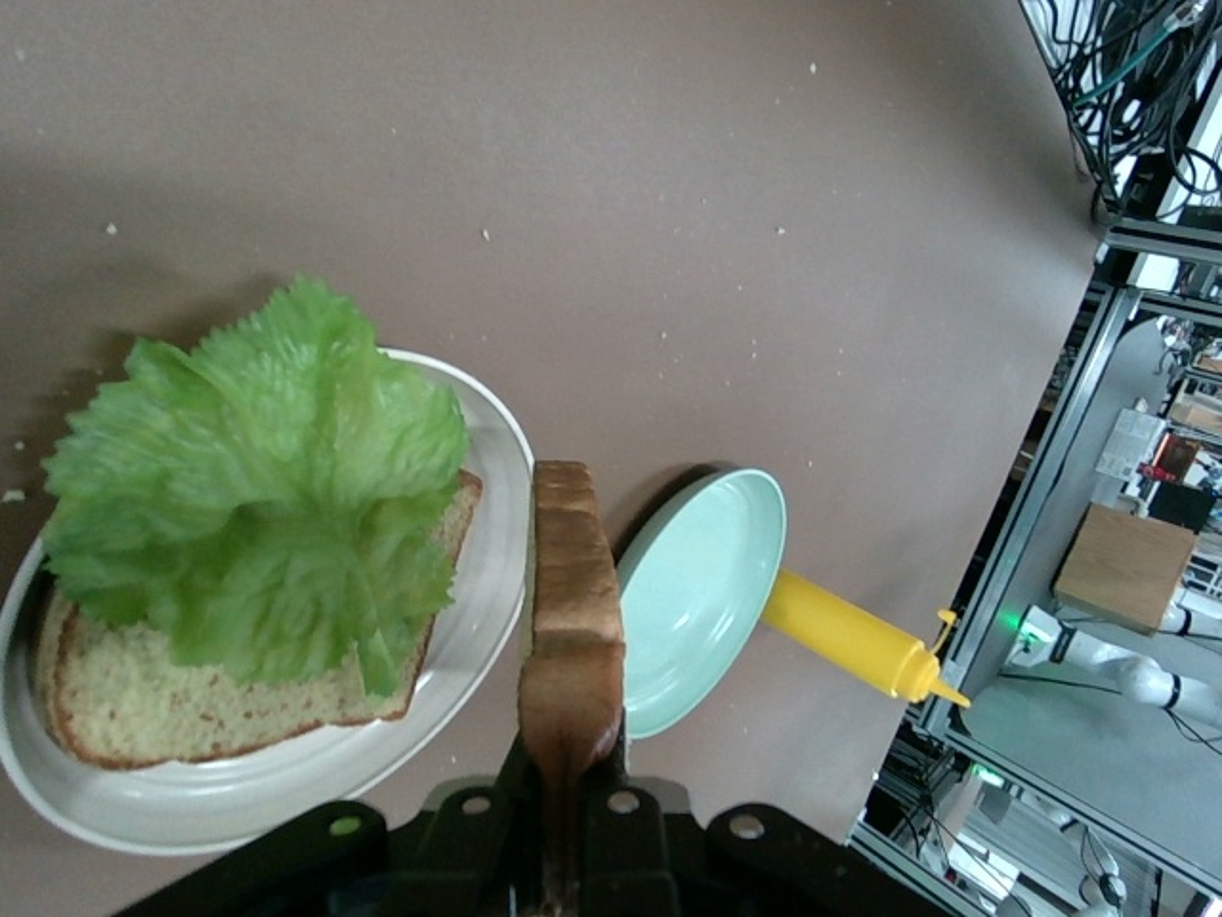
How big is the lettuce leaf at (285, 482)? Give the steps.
Actual size ≈ 12.2 cm
Opposite edges: (49, 457), (453, 500)
Apparent size = √((453 - 49)² + (500 - 457)²) = 406 px
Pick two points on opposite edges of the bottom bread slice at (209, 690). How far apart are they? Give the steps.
Actual size ≈ 14.3 cm
Opposite edges: (34, 678), (409, 705)
Apparent size = √((409 - 34)² + (705 - 678)²) = 376 px
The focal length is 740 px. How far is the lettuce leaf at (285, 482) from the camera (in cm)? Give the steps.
Distance from the camera = focal length × actual size / apparent size = 740 × 12.2 / 406 = 22.2 cm
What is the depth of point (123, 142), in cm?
19.7
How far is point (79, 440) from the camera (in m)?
0.190
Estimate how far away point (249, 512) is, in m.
0.230
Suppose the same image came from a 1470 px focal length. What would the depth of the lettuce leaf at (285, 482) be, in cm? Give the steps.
Distance from the camera = focal length × actual size / apparent size = 1470 × 12.2 / 406 = 44.2 cm
